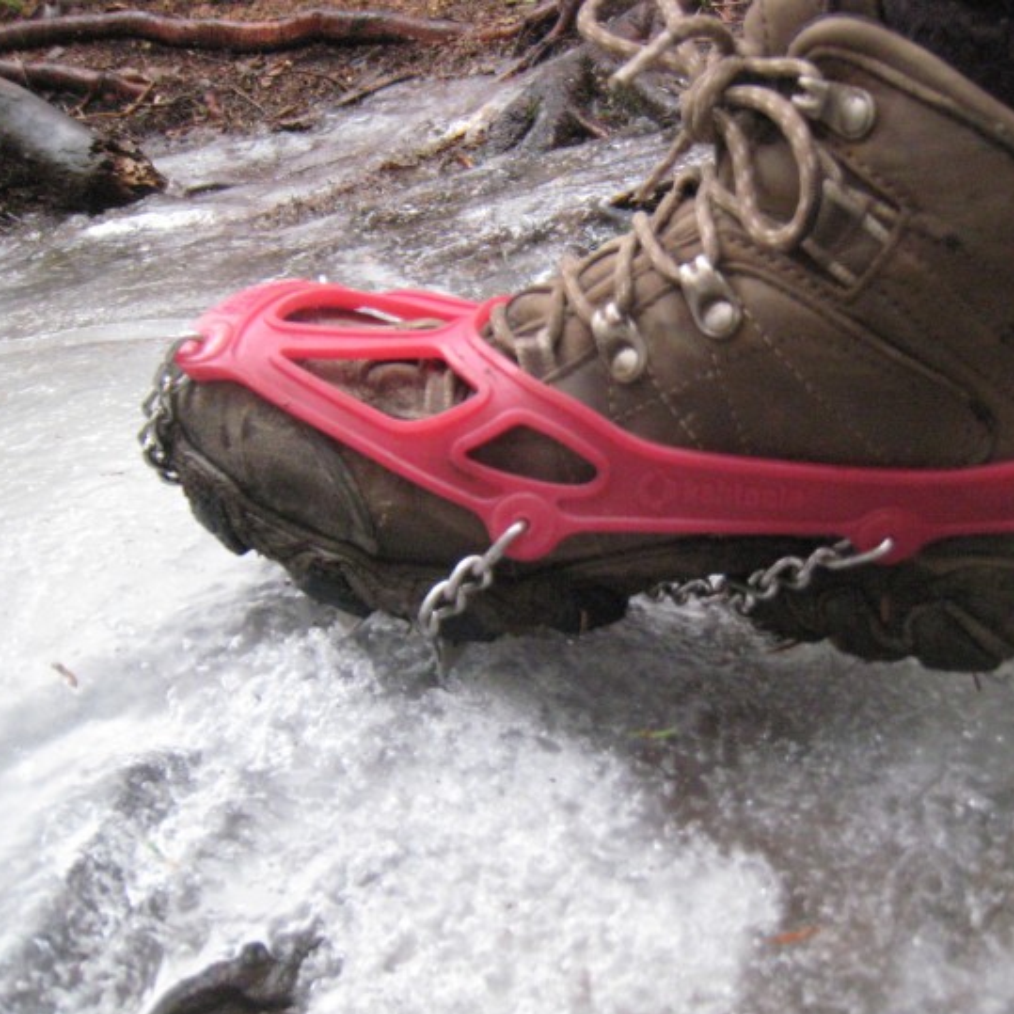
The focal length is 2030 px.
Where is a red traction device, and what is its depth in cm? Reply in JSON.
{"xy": [659, 469], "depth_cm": 58.3}
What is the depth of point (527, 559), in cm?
59.7
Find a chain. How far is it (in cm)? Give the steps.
Pixel: (768, 578)
Opposite edges: (648, 597), (890, 550)
Size in the image = sqrt((890 - 648)^2 + (597 - 550)^2) = 247 px
Physical size: about 7.3 cm
Depth = focal length * physical size / size in the image = 2030 * 7.3 / 247 = 60.0 cm
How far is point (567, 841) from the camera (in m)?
0.595
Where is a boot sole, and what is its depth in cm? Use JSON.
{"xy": [838, 608], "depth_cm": 60.2}
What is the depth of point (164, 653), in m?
0.655
